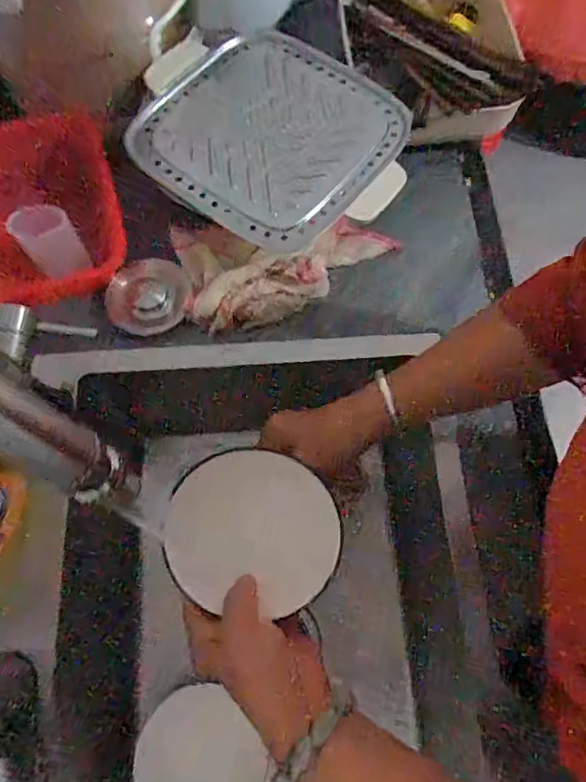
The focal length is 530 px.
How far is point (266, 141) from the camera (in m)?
0.507
